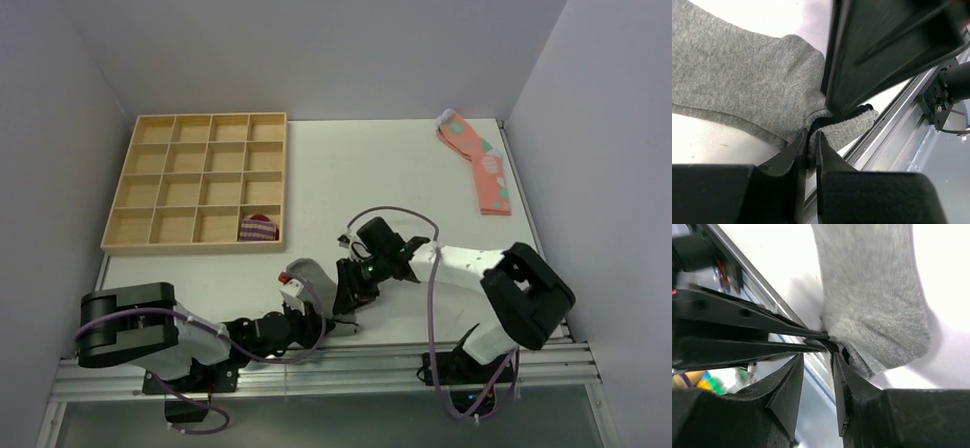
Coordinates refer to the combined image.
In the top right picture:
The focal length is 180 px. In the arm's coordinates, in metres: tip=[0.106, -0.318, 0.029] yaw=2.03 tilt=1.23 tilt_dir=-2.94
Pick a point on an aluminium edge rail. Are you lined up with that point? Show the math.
Aluminium edge rail: pixel (891, 126)
Spot straight below the gripper: (800, 137)
Offset right in the picture: about 0.130 m
Offset up in the picture: about 0.026 m
Picture right, in the arm's axes = (cos(yaw), sin(yaw)) = (cos(2.03), sin(2.03)) = (-0.443, 0.896)
Picture up, in the arm's axes = (-sin(yaw), cos(yaw)) = (-0.896, -0.443)
Move = offset right * picture right + offset up * picture up = 0.130 * (-0.443, 0.896) + 0.026 * (-0.896, -0.443) = (-0.081, 0.105) m
New position = tip + move = (0.106, -0.318) + (-0.081, 0.105) = (0.025, -0.213) m
Length of the move = sqrt((-0.081)^2 + 0.105^2) = 0.133 m
Lined up (within 0.02 m)? 0.133 >= 0.02, so no
